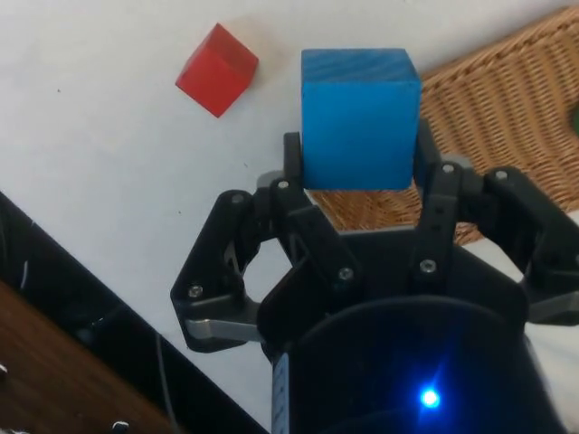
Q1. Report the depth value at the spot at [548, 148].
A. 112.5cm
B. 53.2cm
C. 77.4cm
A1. B

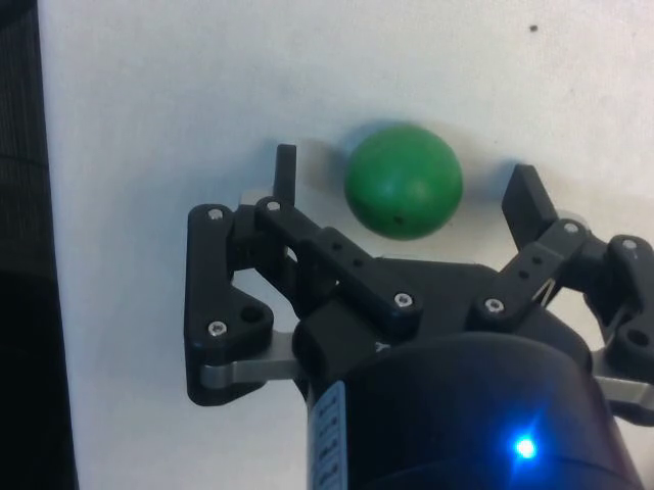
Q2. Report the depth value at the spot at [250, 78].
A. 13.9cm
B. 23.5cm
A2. B

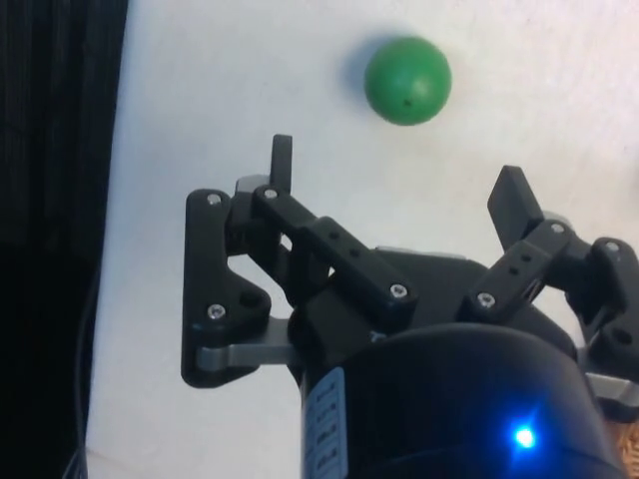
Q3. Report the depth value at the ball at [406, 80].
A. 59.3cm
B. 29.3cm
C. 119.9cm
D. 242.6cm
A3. B

